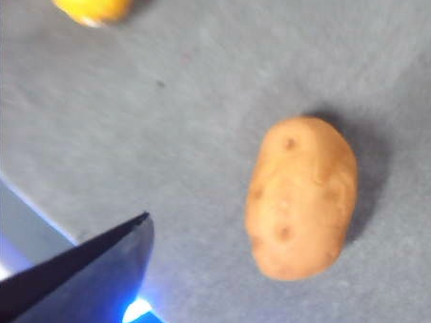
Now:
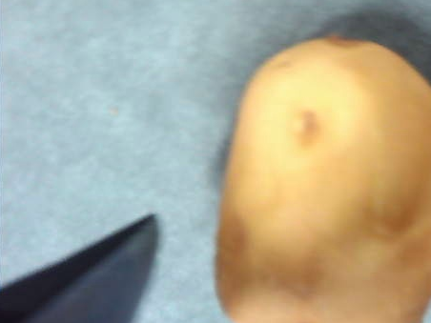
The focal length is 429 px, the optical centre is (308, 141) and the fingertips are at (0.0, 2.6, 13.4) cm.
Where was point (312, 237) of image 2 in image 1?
[288, 184]
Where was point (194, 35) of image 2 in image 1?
[239, 120]
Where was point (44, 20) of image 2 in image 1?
[169, 111]
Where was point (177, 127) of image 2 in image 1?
[226, 164]
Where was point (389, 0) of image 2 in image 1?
[329, 107]
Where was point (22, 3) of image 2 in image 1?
[161, 103]
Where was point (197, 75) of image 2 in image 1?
[238, 139]
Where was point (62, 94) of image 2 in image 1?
[168, 147]
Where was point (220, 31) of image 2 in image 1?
[252, 119]
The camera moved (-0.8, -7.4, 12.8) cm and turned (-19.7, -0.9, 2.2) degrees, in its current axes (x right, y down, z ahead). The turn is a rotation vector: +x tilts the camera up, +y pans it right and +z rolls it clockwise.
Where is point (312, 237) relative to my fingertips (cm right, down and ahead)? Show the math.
Match in image 1: (288, 184)
Lens distortion: small
With the camera's turn undone = (288, 184) rotated by (19.7, 0.9, -2.2) degrees = (293, 35)
Parallax in y = 35 - 237 = -202 px
Pixels from centre = 35 - 141 = -106 px
Depth = (focal length · move down - pixels from centre · move ahead) / parallax = (429 · (-7.4) - (-106) · 12.8) / (-202) = (-3174.6 - (-1356.8)) / (-202) = -1817.8 / (-202) = 9.0 cm
Right of the camera = (x - centre x) · depth / focal length = (312 - 308) · 9.0 / 429 = 0.1 cm
Down from the camera = (y - centre y) · depth / focal length = (237 - 141) · 9.0 / 429 = 2.0 cm
From the fingertips = (right, down, depth) - fingertips = (0.1, 2.0, 9.0) - (0.0, 2.6, 13.4) = (0.1, -0.6, -4.4) cm
Would closing now pinch that exact spot? no
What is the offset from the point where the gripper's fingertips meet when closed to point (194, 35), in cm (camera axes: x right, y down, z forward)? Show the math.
Match in image 1: (239, 120)
Lens distortion: small
With the camera's turn undone = (239, 120) rotated by (19.7, 0.9, -2.2) degrees = (237, -34)
Parallax in y = -34 - 35 = -69 px
Pixels from centre = -34 - 141 = -175 px
Depth = (focal length · move down - pixels from centre · move ahead) / parallax = (429 · (-7.4) - (-175) · 12.8) / (-69) = (-3174.6 - (-2240)) / (-69) = -934.6 / (-69) = 13.5 cm
Right of the camera = (x - centre x) · depth / focal length = (194 - 308) · 13.5 / 429 = -3.6 cm
Down from the camera = (y - centre y) · depth / focal length = (35 - 141) · 13.5 / 429 = -3.3 cm
From the fingertips = (right, down, depth) - fingertips = (-3.6, -3.3, 13.5) - (0.0, 2.6, 13.4) = (-3.6, -5.9, 0.1) cm
Would closing now pinch that exact spot? no
